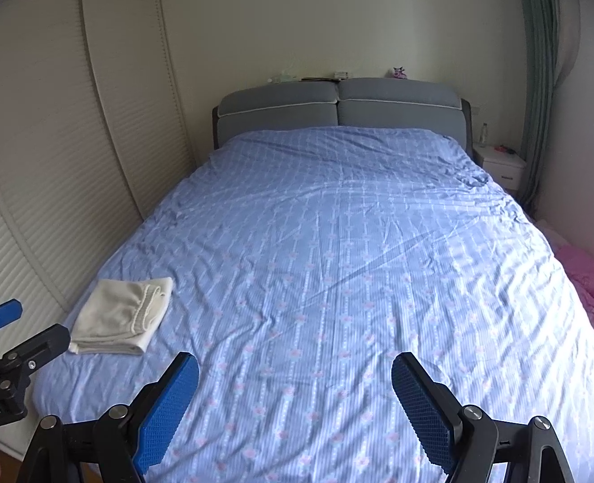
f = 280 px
please estimate depth for the spot at pixel [156, 148]
Give it in inches. Format: JSON
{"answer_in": 72.7}
depth from camera for the spot at pixel [255, 408]
Give it in inches. Format: JSON
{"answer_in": 17.8}
Going by depth from the camera, is the spot at pixel [228, 378] the nearer one relative to the spot at pixel [447, 197]? Format: JSON
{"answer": true}
Is the spot at pixel [442, 292] more remote from the camera than the spot at pixel [210, 174]? Format: JSON
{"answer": false}
Depth to the spot at pixel [225, 296], please. Give it in inches. Format: JSON
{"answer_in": 28.5}
What distance is there between the spot at pixel [442, 292] and the spot at pixel [156, 148] in inches? Format: JSON
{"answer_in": 81.5}
